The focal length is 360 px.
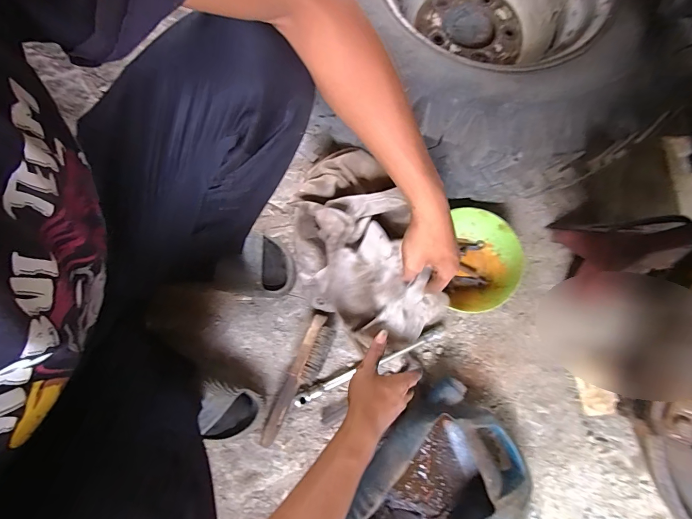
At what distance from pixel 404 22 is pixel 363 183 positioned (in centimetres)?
28.8

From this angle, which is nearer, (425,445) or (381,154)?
(381,154)

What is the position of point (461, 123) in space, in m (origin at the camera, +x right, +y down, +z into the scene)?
(0.182, -0.215, 0.568)

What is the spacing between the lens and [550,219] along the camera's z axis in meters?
0.757

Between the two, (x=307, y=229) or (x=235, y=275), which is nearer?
(x=235, y=275)

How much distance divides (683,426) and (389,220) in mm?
426

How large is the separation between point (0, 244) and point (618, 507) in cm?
90.7

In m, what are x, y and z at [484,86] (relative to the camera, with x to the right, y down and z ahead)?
(0.221, -0.274, 0.572)

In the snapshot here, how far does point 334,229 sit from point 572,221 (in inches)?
19.89

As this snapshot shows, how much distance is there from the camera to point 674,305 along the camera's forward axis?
0.270 m

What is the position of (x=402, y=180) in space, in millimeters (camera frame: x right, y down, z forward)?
(61, -86, 392)

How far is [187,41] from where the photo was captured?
0.301 m

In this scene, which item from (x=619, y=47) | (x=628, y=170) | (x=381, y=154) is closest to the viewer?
(x=381, y=154)

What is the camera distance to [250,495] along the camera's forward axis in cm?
60.9

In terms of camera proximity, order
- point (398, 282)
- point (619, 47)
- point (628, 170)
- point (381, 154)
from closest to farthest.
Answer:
point (381, 154), point (398, 282), point (619, 47), point (628, 170)

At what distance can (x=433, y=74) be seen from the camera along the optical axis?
574 millimetres

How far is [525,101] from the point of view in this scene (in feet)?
1.840

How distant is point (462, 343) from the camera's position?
2.329ft

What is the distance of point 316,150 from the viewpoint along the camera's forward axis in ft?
2.541

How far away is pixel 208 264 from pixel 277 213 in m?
0.206

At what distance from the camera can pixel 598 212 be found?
28.42 inches

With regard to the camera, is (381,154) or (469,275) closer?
(381,154)

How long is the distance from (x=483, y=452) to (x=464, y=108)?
561 millimetres
